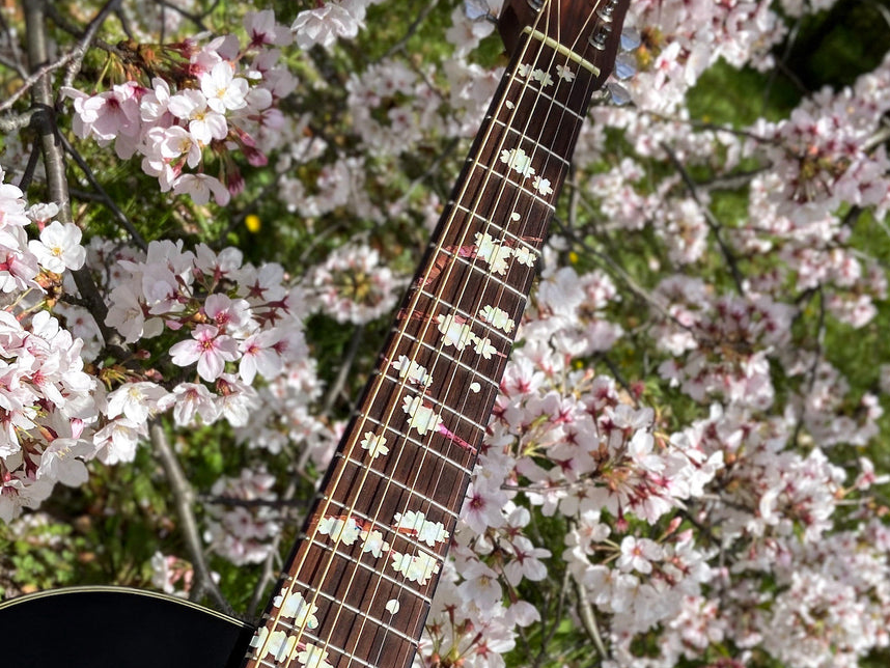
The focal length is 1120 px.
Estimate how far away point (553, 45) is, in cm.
60.2
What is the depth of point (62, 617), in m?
0.41
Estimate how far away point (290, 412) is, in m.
0.96
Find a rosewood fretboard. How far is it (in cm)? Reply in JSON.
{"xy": [382, 515], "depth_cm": 46.8}
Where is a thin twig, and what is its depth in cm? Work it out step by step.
Location: (188, 519)
Opposite edges: (156, 421), (223, 613)
Size in the image = √((223 − 156)² + (613 − 421)²) = 203 px
Actual size ≈ 12.6 cm
Depth = focal length × actual size / size in the image = 1120 × 12.6 / 203 = 69.5 cm
